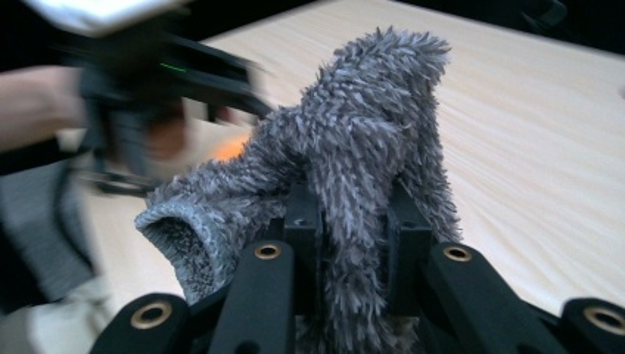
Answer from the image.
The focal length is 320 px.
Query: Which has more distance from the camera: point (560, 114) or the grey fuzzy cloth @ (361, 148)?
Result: point (560, 114)
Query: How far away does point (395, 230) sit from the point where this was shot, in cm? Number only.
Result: 7.4
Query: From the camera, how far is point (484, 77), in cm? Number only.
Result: 39.6
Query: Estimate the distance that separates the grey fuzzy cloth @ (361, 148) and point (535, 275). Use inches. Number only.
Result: 8.0
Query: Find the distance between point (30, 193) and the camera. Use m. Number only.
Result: 1.396
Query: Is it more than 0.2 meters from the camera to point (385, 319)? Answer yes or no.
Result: no
